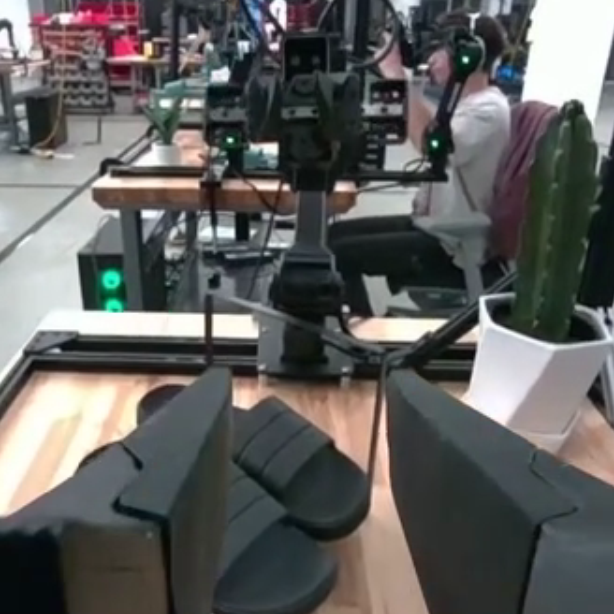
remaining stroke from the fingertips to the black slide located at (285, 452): 35 cm
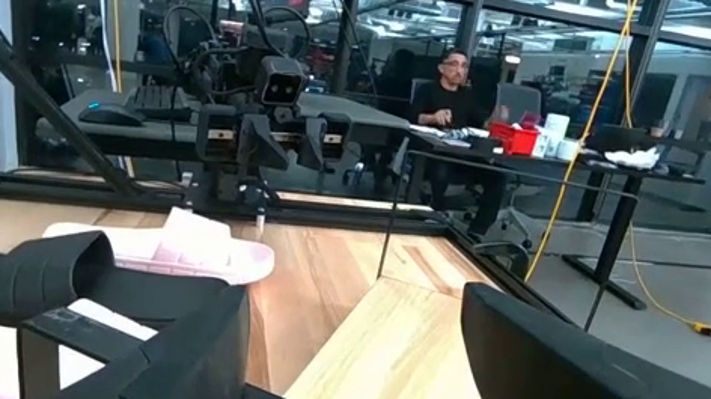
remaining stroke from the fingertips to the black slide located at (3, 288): 25 cm
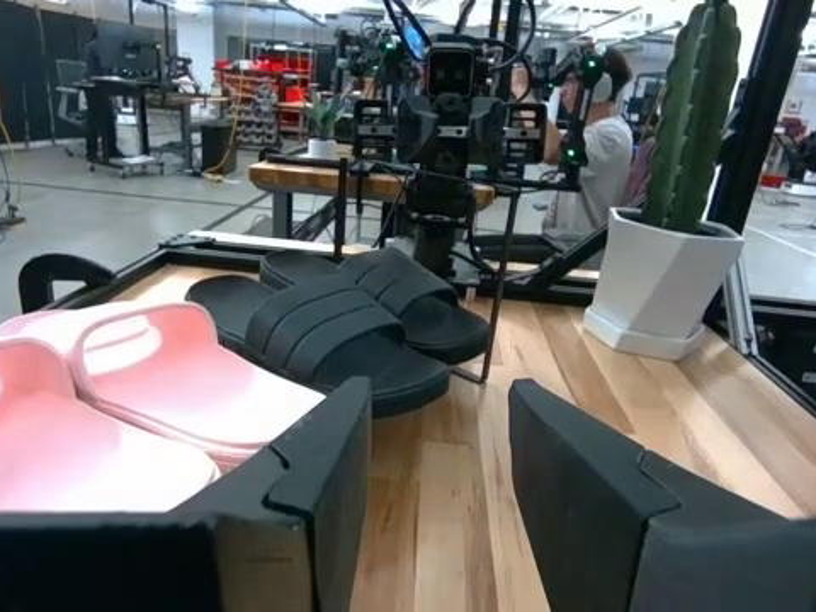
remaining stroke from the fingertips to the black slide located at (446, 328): 31 cm
